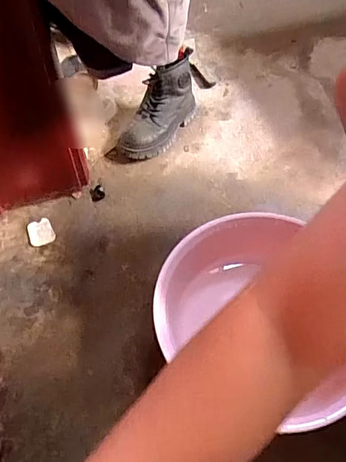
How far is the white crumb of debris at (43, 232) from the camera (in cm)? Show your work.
Edge pixels: (27, 238), (53, 228)
Actual span ≈ 5.7 cm
Span in pixels = √((53 − 27)² + (238 − 228)²) = 28 px
Focal length ≈ 420 px
Distance from the camera = focal length × actual span ÷ span in pixels = 420 × 5.7 ÷ 28 = 85.5 cm
